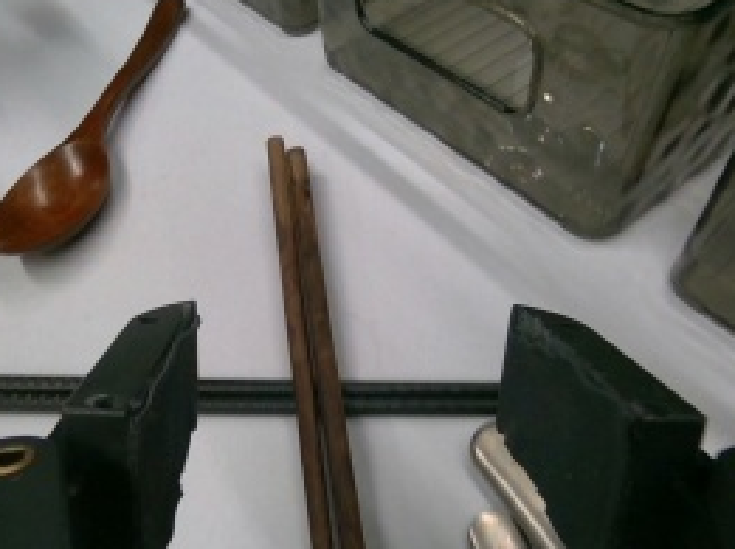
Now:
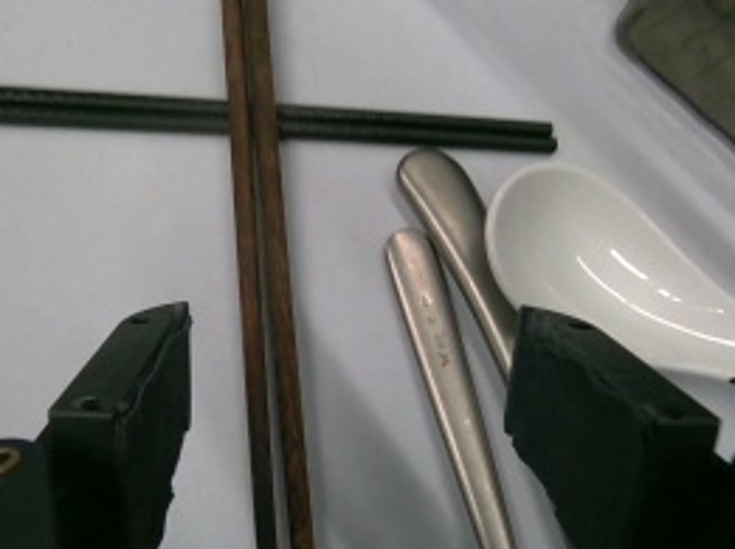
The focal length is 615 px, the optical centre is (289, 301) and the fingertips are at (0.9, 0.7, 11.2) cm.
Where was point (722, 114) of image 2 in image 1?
out of view
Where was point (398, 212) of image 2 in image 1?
[478, 492]
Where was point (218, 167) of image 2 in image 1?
[287, 449]
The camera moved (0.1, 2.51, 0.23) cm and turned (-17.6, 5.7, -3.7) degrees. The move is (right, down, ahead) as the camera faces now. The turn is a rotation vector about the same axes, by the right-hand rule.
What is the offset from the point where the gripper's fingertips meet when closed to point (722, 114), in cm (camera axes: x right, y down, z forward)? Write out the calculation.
Same point in image 1: out of view, so can't triangulate
Depth by eye ≈ 16.2 cm
Right of the camera = (x − centre x) × depth ÷ focal length = (722 − 289) × 16.2 ÷ 615 = 11.4 cm
Down from the camera = (y − centre y) × depth ÷ focal length = (114 − 301) × 16.2 ÷ 615 = -4.9 cm
From the fingertips = (right, down, depth) − fingertips = (11.4, -4.9, 16.2) − (0.9, 0.7, 11.2) = (10.5, -5.6, 5.0) cm
Between the fingers? no
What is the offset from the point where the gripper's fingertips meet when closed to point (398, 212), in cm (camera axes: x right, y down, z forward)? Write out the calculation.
Same point in image 1: (478, 492)
Lens distortion: small
With the camera's turn undone = (478, 492) rotated by (17.6, -5.7, 3.7) degrees = (399, 304)
Parallax in y = 304 − 212 = 92 px
Pixels from centre = 304 − 301 = 3 px
Depth = (focal length × move down − pixels from centre × move ahead) ÷ parallax = (615 × 2.51 − 3 × 0.23) ÷ 92 = (1543.65 − 0.69) ÷ 92 = 1542.96 ÷ 92 = 16.8 cm
Right of the camera = (x − centre x) × depth ÷ focal length = (398 − 289) × 16.8 ÷ 615 = 3.0 cm
Down from the camera = (y − centre y) × depth ÷ focal length = (212 − 301) × 16.8 ÷ 615 = -2.4 cm
From the fingertips = (right, down, depth) − fingertips = (3.0, -2.4, 16.8) − (0.9, 0.7, 11.2) = (2.1, -3.1, 5.6) cm
Between the fingers? no
